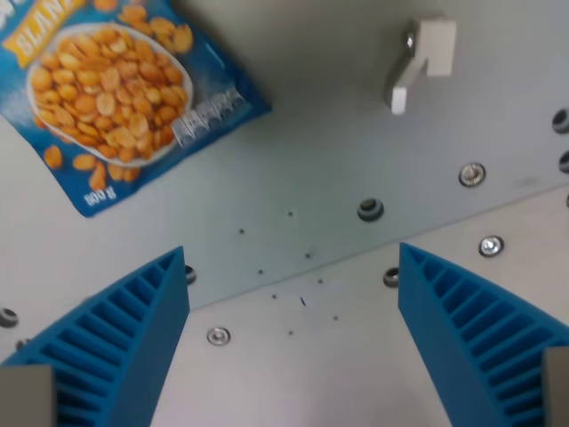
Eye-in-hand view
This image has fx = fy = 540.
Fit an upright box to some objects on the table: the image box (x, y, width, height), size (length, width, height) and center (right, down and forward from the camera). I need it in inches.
1. white metal bracket: [386, 19, 71, 96], [2.2, 1.1, 0.9], [3.1, -3.4, 12.4] in

